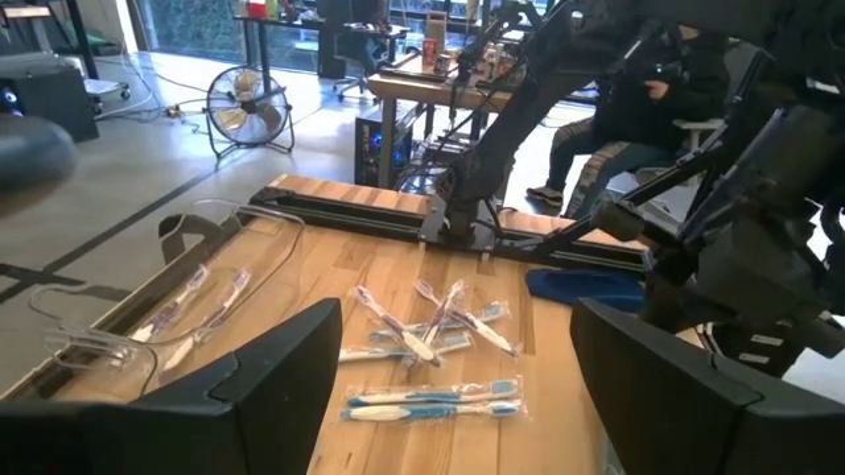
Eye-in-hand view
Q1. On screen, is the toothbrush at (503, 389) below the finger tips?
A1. Yes.

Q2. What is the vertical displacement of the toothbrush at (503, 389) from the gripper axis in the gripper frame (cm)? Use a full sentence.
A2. In the gripper frame, the vertical correction needed to align with the toothbrush at (503, 389) is 26.5 centimeters down.

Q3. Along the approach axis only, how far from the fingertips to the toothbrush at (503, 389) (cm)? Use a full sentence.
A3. Projected onto the approach axis, the distance from the fingertips to the toothbrush at (503, 389) comes to 29.8 centimeters.

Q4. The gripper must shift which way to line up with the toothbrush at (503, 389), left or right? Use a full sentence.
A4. To reach the toothbrush at (503, 389), the hand has to go right.

